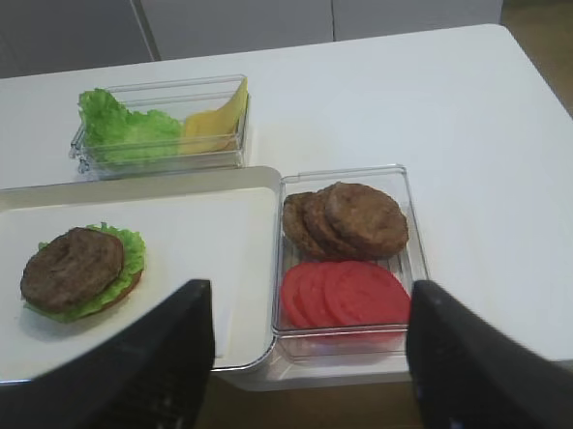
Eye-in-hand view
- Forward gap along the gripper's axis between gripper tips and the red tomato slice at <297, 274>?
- roughly 27.1 cm
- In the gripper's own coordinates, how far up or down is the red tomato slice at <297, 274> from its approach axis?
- 13.7 cm down
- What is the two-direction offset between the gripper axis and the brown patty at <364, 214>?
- 5.3 cm right, 9.9 cm down
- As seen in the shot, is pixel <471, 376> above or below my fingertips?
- below
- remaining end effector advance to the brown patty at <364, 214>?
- roughly 32.2 cm
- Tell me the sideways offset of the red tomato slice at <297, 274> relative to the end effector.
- 1.1 cm left
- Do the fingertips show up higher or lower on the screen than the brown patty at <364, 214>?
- lower
